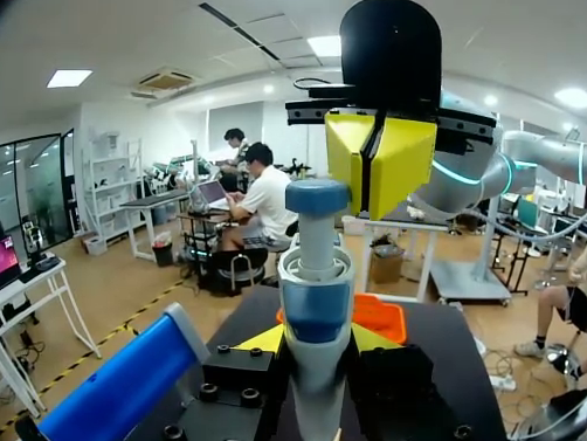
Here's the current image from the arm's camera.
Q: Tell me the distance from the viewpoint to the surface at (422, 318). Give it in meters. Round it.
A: 0.61 m
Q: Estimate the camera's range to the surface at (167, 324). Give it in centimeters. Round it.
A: 24 cm
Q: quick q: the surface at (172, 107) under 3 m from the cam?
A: no
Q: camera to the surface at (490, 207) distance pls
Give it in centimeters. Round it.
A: 183 cm
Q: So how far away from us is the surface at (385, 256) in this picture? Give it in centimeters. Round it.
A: 222 cm
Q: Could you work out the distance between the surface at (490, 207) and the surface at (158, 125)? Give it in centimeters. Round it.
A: 609 cm
